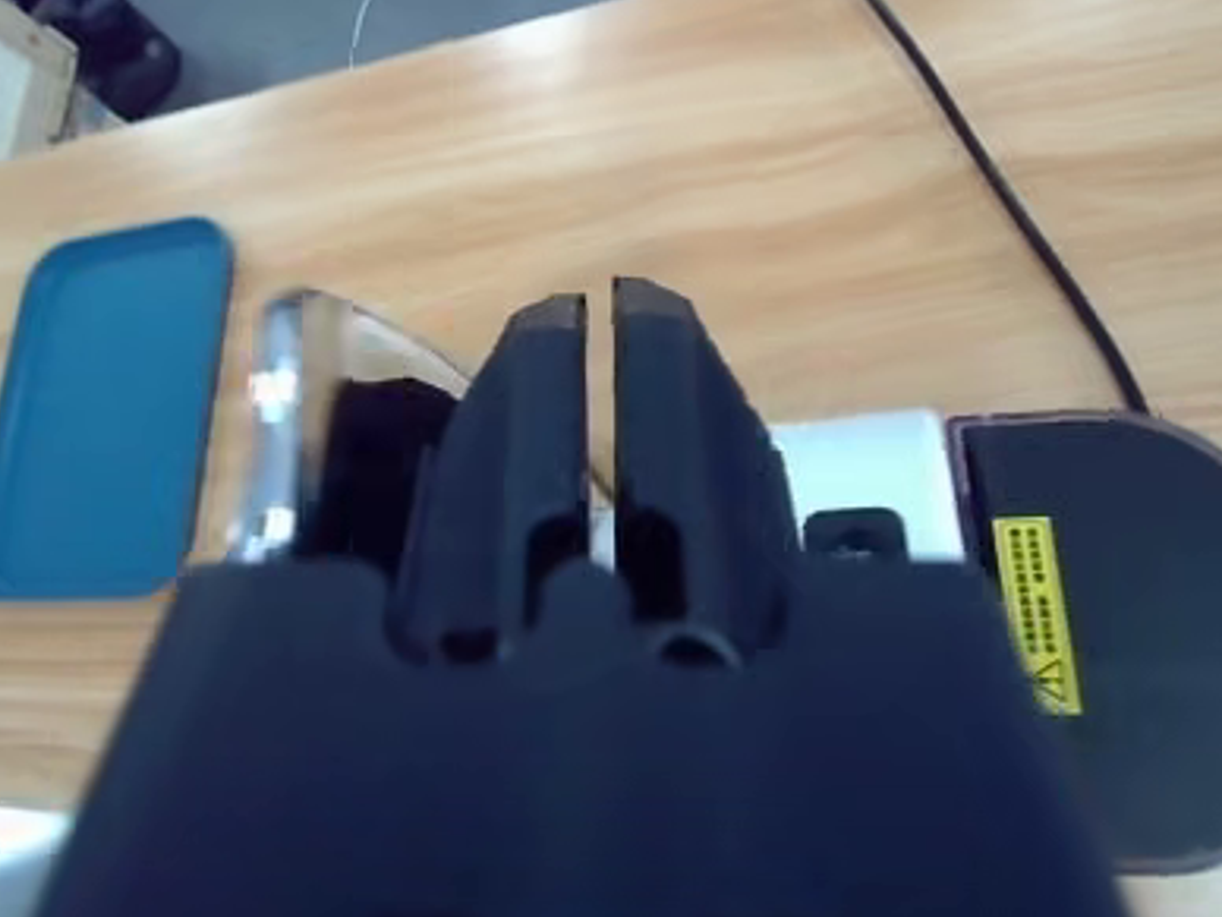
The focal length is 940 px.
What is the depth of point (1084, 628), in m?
0.220
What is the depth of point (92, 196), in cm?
65.7
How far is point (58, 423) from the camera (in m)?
0.595
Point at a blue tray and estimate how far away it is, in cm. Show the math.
Position in the image: (102, 417)
Opposite edges: (72, 596), (123, 231)
Span in the image = sqrt((123 - 72)^2 + (596 - 231)^2) = 369 px
True span ≈ 23.7 cm
Distance from the camera = focal length * true span / span in the image = 940 * 23.7 / 369 = 60.4 cm
